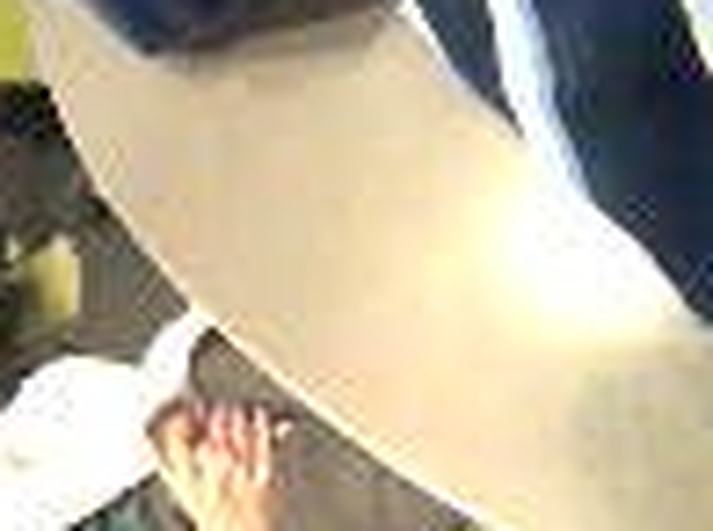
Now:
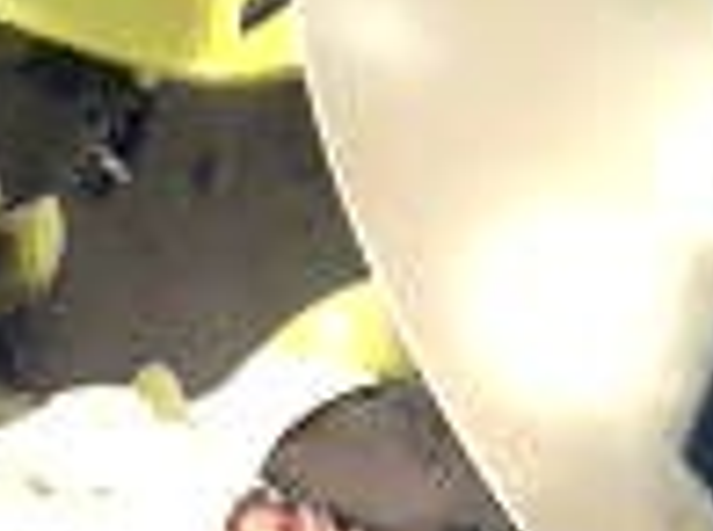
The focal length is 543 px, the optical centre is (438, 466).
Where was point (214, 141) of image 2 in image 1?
hidden
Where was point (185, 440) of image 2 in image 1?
[132, 379]
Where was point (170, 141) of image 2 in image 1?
hidden
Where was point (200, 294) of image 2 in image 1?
hidden
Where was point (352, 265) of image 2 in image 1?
hidden
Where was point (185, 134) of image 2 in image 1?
hidden
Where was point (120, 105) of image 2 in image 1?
hidden
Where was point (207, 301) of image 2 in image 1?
hidden
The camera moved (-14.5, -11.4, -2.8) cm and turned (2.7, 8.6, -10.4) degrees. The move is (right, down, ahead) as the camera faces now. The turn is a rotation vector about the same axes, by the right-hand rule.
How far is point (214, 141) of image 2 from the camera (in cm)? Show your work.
In image 1: hidden, so can't triangulate
Estimated depth ≈ 132.9 cm
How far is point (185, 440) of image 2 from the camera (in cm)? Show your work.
In image 1: (132, 379)
Lens distortion: too large to triangulate
Estimated depth ≈ 52.6 cm
